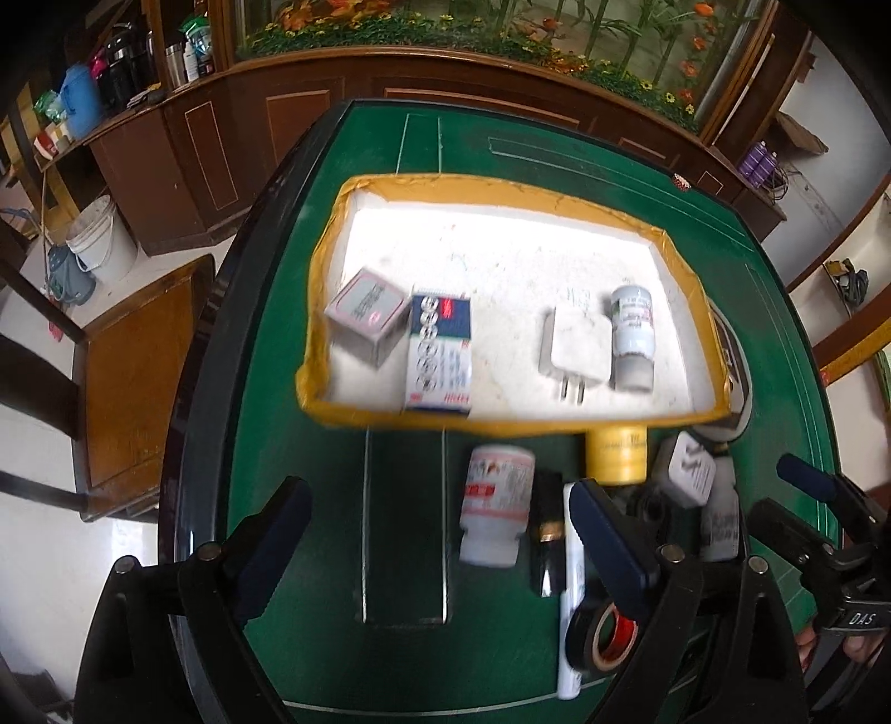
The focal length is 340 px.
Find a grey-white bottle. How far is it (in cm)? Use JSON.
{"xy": [632, 333], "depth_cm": 20.8}
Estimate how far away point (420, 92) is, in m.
0.80
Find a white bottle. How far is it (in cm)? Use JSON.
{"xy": [495, 512], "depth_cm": 15.4}
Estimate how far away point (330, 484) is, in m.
0.18
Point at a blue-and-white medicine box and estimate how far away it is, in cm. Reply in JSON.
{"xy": [440, 351], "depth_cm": 17.9}
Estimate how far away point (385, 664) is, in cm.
14.1
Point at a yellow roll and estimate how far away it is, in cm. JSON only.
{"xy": [615, 451], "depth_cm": 17.2}
